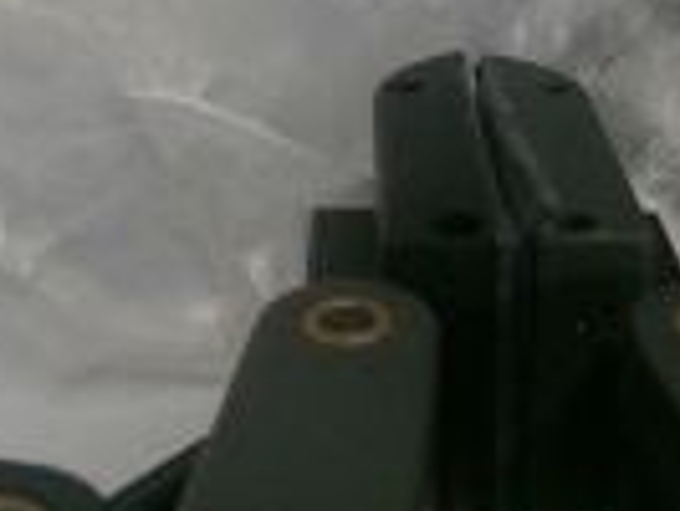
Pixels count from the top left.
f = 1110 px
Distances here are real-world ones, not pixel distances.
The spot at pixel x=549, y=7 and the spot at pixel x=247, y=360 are 3 in apart.
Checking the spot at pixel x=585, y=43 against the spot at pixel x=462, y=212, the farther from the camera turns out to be the spot at pixel x=585, y=43.
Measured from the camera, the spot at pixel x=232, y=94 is 5 in away.
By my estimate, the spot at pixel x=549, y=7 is 5 in from the camera.
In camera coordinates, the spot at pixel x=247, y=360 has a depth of 3 in.
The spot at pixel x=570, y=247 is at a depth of 3 in.
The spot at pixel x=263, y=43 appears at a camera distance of 5 in.
